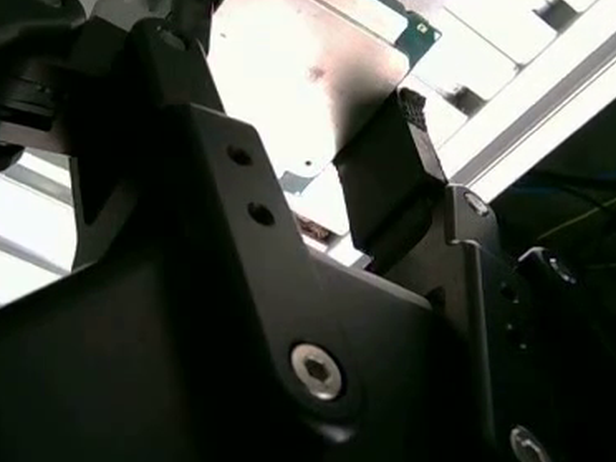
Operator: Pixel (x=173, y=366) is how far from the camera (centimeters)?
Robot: 7.0 cm
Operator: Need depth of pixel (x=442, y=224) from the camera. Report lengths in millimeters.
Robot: 126 mm
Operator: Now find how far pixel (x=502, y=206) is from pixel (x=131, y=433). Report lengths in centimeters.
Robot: 136.3 cm
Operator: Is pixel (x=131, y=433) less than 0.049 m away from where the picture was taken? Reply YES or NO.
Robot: NO
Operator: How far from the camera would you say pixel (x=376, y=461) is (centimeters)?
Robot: 7.6 cm
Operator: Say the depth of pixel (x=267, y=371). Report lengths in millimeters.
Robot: 66 mm
